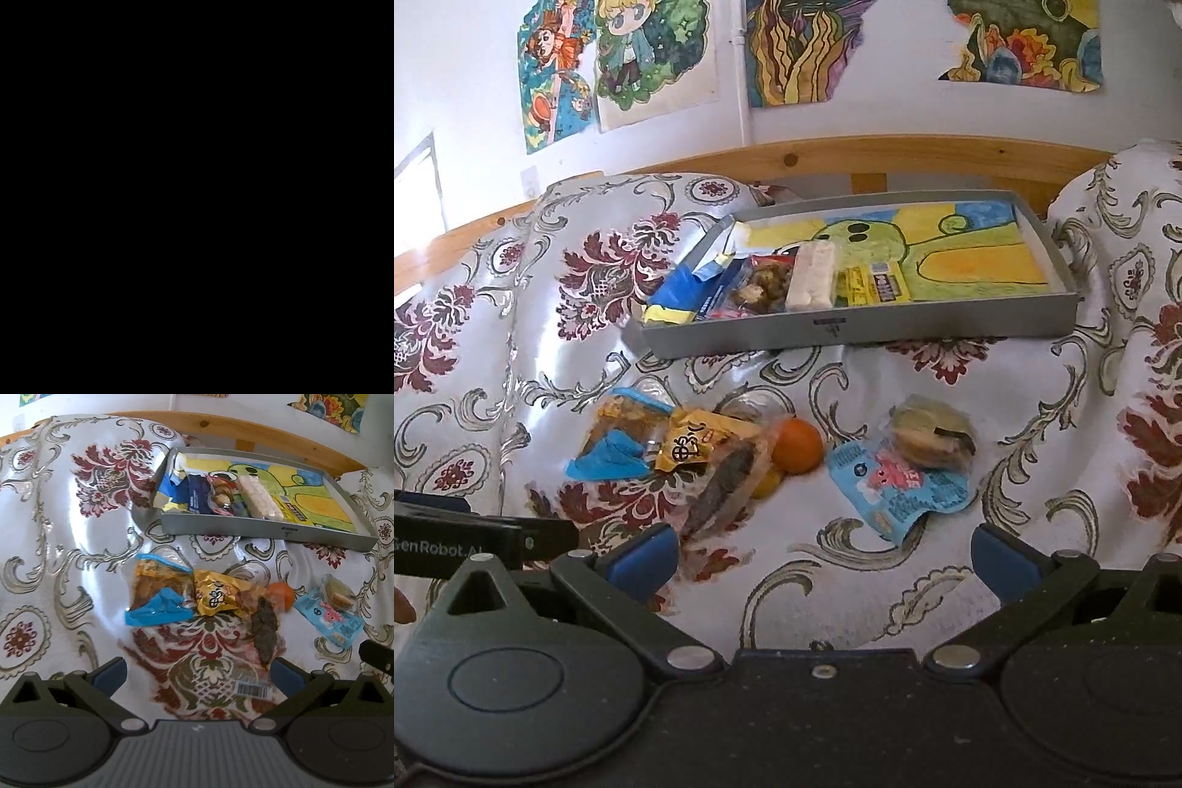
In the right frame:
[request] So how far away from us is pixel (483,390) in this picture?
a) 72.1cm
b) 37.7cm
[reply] b
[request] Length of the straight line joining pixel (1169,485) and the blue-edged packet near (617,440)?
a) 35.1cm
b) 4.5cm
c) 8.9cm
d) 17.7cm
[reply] a
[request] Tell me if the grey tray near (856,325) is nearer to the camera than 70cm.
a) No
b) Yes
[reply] b
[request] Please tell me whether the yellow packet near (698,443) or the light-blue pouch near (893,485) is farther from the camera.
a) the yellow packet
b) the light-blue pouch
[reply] a
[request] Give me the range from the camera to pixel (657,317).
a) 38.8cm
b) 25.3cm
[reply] a
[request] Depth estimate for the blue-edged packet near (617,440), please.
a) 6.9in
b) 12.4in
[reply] b
